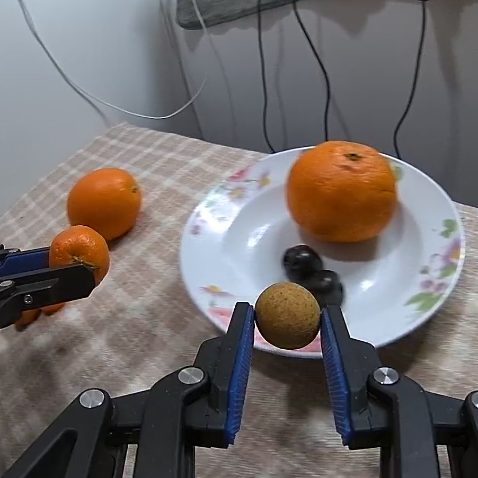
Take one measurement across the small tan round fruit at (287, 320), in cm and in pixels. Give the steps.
Actual size ≈ 2.5 cm
Opposite edges: (287, 282), (287, 348)
Size in the image = 348 − 282 = 66 px
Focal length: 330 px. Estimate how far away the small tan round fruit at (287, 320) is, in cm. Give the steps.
Distance = focal length × actual size ÷ size in the image = 330 × 2.5 ÷ 66 = 12.5 cm
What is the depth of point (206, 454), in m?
0.134
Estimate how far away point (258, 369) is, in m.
0.169
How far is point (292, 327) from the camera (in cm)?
11.2
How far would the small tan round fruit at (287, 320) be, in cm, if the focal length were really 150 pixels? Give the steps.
Distance = focal length × actual size ÷ size in the image = 150 × 2.5 ÷ 66 = 5.7 cm
